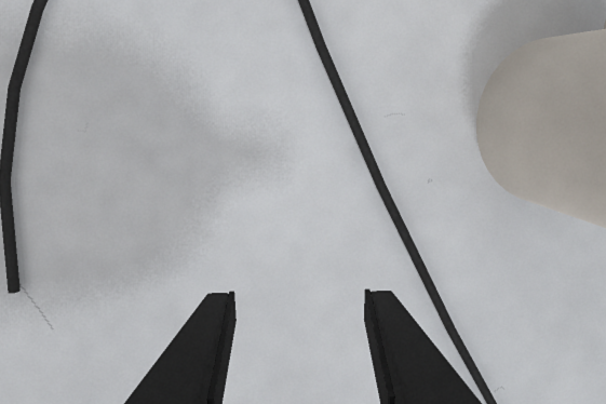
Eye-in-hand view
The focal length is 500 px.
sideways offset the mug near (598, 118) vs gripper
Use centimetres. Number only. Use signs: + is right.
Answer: +9.5
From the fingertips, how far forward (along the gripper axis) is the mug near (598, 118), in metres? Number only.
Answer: 0.057
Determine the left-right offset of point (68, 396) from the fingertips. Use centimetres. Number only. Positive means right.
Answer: -9.5
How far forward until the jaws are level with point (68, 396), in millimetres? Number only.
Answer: 68
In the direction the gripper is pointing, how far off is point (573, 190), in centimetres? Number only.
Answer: 6.7
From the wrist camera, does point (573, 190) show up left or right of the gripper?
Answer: right
